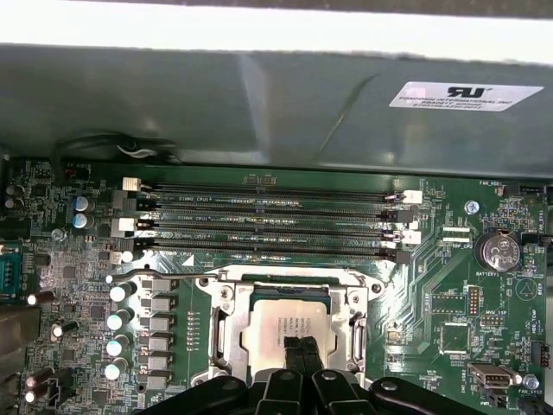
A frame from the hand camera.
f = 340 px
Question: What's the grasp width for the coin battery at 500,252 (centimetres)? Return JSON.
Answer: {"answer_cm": 2.3}

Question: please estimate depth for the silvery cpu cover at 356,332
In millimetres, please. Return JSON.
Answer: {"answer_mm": 181}

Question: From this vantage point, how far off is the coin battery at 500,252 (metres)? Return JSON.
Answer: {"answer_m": 0.183}

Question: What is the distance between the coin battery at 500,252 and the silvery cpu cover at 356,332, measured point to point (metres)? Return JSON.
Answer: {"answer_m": 0.089}

